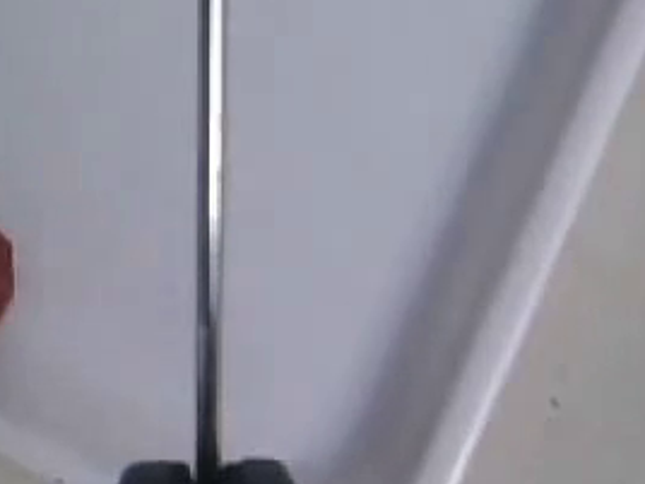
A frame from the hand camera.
The surface at (x=583, y=396) sits 20.0 cm from the camera.
The real-world distance between the surface at (x=581, y=338) and the surface at (x=583, y=396) is approximately 0.9 cm.
The image puts the surface at (x=460, y=292) at a depth of 20.2 cm.
The estimated depth of the surface at (x=581, y=338) from the camera is 20.2 cm.
In this image, the depth of the surface at (x=309, y=297) is roughly 21.1 cm.
Seen from the camera, the surface at (x=277, y=136) lies at a depth of 21.6 cm.
